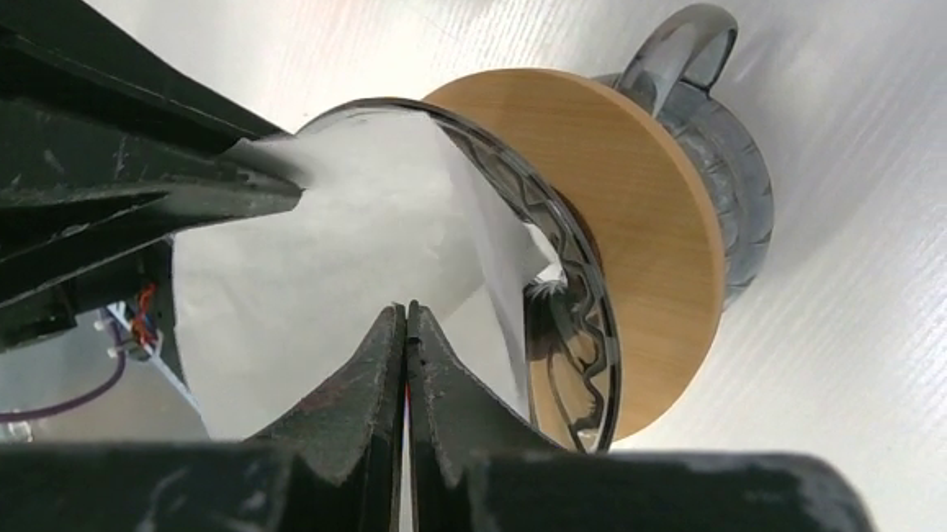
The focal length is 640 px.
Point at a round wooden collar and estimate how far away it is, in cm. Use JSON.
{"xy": [628, 180], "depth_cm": 17.1}
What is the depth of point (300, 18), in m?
0.368
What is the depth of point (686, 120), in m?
0.224
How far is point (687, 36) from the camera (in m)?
0.188
